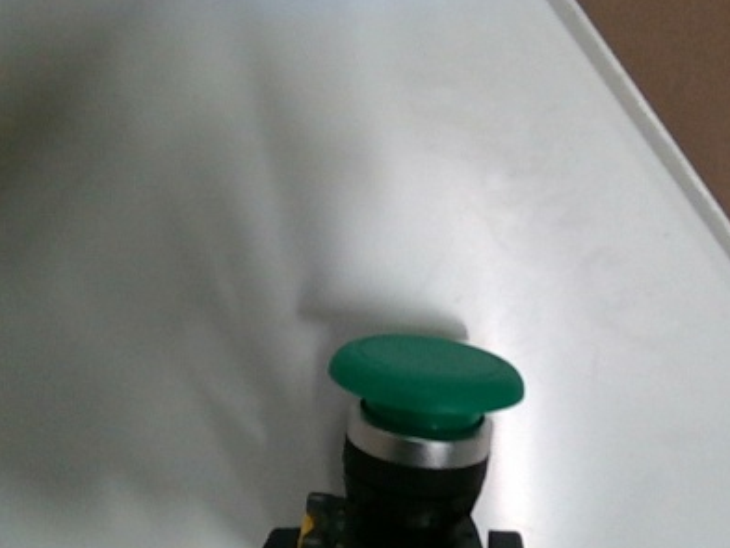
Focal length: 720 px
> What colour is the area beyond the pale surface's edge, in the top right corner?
Brown
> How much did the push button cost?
The photo can't show what it cost, so I can't tell.
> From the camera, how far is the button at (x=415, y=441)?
13.4 cm
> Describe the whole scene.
A mushroom-shaped push button with a green cap, a silvery collar and a black body is at the bottom of the view. Behind it is a pale, slightly shiny surface with soft shadows across it. A raised edge runs along the upper right, with a brown area beyond it.
